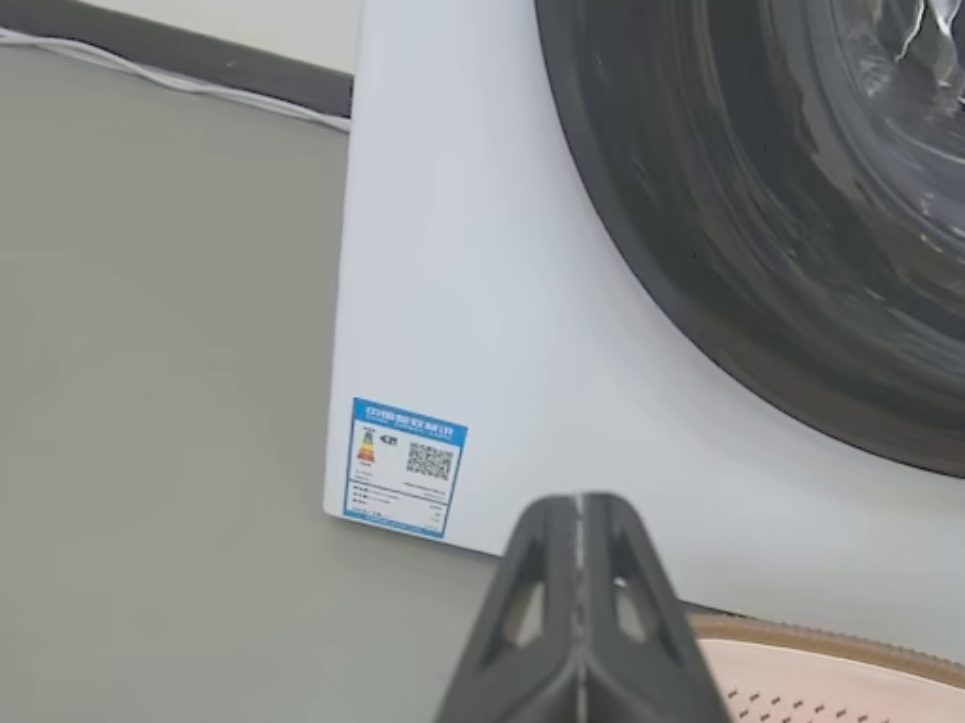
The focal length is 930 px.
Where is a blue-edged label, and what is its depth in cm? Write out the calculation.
Location: (400, 447)
Endpoints: (347, 457), (454, 482)
Span in pixels = √((454 - 347)² + (482 - 457)²) = 110 px
Real span ≈ 7.3 cm
Distance = focal length × real span / span in pixels = 930 × 7.3 / 110 = 61.7 cm
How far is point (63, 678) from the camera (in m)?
0.540
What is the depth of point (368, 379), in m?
0.566
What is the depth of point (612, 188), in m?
0.411
